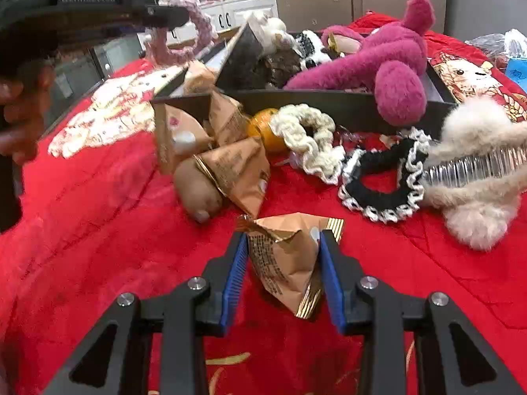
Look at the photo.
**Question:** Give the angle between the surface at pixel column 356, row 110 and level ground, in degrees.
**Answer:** 90

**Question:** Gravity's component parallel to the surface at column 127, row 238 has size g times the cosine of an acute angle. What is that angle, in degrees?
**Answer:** 90

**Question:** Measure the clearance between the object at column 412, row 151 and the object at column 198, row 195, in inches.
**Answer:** 3

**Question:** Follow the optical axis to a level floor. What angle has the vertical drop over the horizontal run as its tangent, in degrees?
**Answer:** 50

